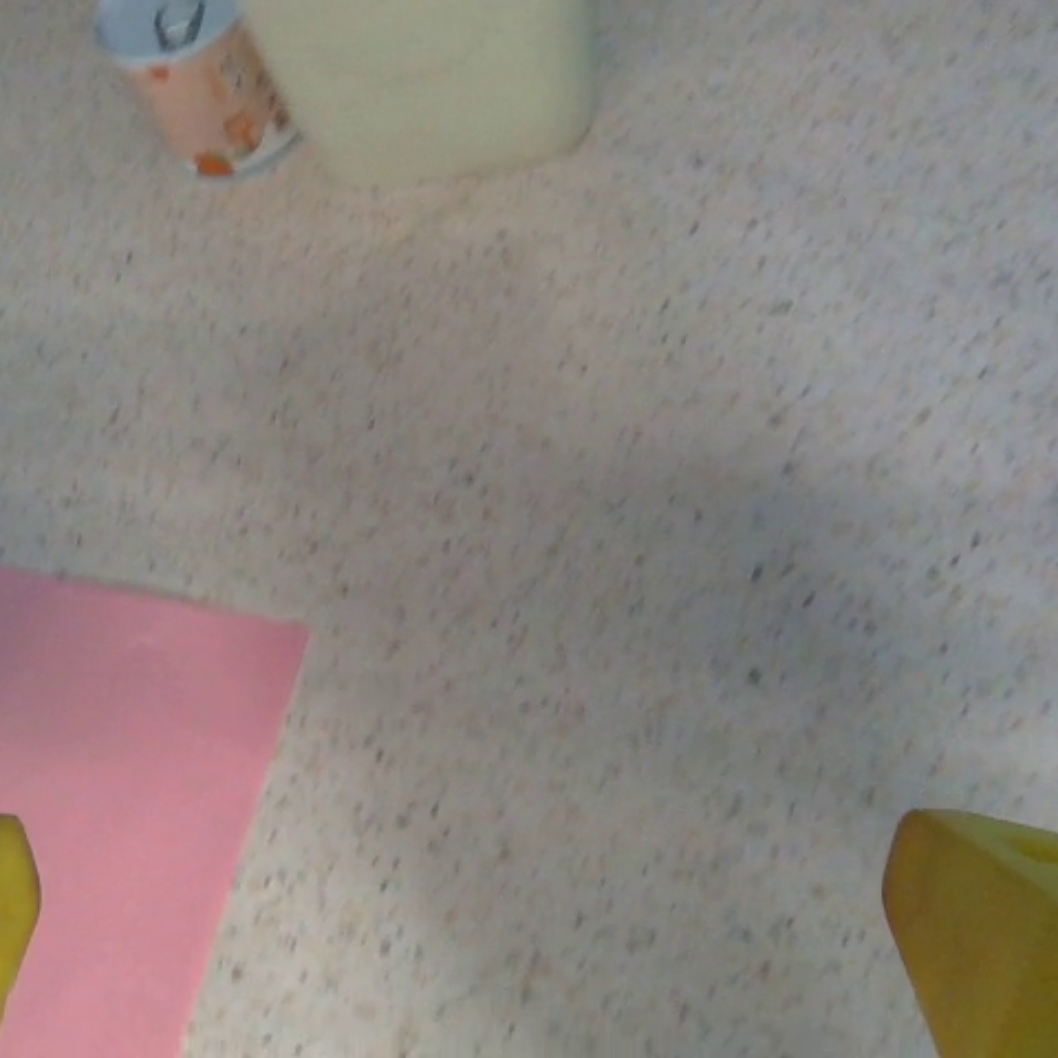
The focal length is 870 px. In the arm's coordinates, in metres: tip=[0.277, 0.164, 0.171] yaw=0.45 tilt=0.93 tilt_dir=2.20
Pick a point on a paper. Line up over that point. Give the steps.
Paper: at (115, 717)
Going straight down, the gripper lands at: (599, 916)
Offset right in the picture ≈ -0.158 m
Offset up in the picture ≈ 0.065 m
Picture right, in the arm's axes = (cos(yaw), sin(yaw)) = (cos(0.45), sin(0.45)) = (0.900, 0.435)
Picture up, in the arm's axes = (-sin(yaw), cos(yaw)) = (-0.435, 0.900)
Move = offset right × picture right + offset up × picture up = -0.158 × (0.900, 0.435) + 0.065 × (-0.435, 0.900) = (-0.170, -0.010) m
Goal = tip + move = (0.277, 0.164) + (-0.170, -0.010) = (0.107, 0.154) m
Length of the move = √((-0.170)² + (-0.010)²) = 0.170 m
Already lined up (within 0.02 m)? 0.170 ≥ 0.02, so no
